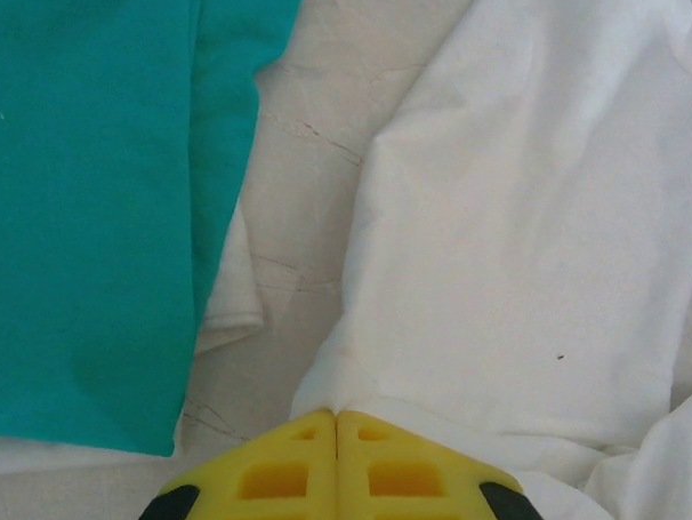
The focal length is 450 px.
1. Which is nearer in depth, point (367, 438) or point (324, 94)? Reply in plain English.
Point (367, 438).
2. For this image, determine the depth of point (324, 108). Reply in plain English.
Point (324, 108) sits about 17.7 cm away.
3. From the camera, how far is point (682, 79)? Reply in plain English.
About 21.8 cm.
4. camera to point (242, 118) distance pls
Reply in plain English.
Maybe 15.3 cm.
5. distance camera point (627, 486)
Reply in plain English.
Around 17.3 cm.
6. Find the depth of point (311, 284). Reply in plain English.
About 16.5 cm.
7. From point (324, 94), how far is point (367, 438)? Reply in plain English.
Best guess: 13.9 cm.
